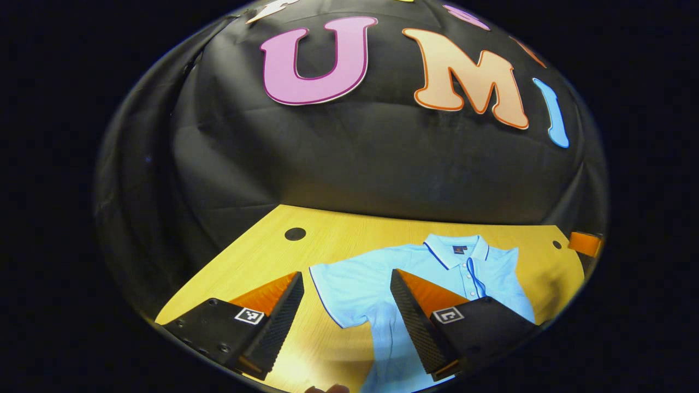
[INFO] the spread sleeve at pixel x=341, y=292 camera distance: 25.1 centimetres
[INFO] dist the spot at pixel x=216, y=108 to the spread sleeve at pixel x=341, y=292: 61.1 centimetres
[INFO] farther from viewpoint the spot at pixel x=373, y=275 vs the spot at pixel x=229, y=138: the spot at pixel x=229, y=138
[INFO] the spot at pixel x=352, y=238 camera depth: 38.9 centimetres
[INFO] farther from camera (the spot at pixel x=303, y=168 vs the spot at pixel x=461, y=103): the spot at pixel x=303, y=168
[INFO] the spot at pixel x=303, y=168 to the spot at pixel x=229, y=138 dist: 25.6 centimetres
